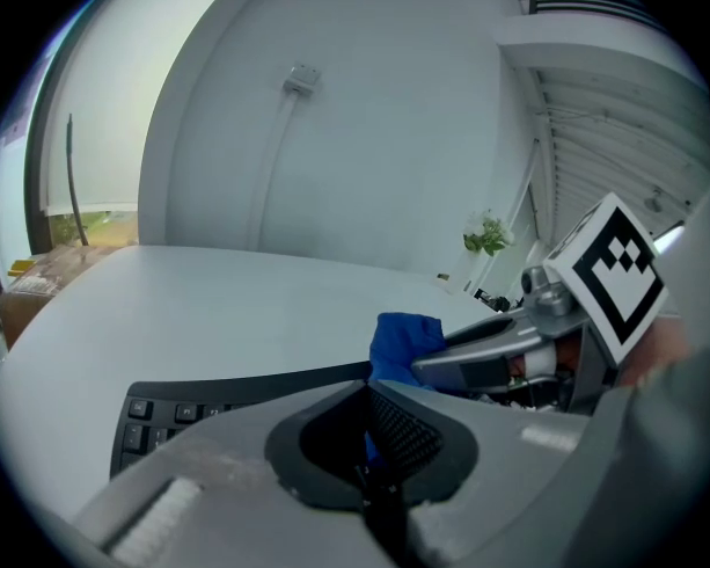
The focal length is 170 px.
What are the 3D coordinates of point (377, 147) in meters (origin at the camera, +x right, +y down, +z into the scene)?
(0.074, -0.484, 0.528)

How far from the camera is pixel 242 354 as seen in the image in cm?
16.0

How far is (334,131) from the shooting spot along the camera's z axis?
0.447 metres

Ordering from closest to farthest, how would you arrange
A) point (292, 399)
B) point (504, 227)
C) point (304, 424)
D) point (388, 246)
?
point (304, 424)
point (292, 399)
point (504, 227)
point (388, 246)

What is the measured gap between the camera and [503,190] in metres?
1.051

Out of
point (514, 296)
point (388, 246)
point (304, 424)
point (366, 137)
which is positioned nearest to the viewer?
point (304, 424)

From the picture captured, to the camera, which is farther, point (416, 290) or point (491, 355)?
point (416, 290)

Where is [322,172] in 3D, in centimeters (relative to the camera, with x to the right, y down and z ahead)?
(-10.4, -35.6, 50.0)

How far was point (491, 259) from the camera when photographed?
1506 mm

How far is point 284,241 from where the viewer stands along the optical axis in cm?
55.5

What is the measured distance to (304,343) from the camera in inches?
8.03

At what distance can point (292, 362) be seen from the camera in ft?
0.571

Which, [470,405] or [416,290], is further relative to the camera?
[416,290]

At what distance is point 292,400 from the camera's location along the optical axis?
7.1 centimetres

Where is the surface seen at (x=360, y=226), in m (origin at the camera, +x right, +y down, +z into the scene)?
(0.022, -0.223, 0.659)

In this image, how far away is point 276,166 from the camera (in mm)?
433

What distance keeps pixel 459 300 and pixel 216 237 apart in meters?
0.832

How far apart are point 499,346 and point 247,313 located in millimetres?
268

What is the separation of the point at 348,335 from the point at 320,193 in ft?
1.579

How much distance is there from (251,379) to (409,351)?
126 millimetres

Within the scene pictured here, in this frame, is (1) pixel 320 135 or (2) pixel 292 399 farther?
(1) pixel 320 135

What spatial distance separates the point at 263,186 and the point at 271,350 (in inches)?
18.94

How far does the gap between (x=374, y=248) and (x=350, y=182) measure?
0.289 metres
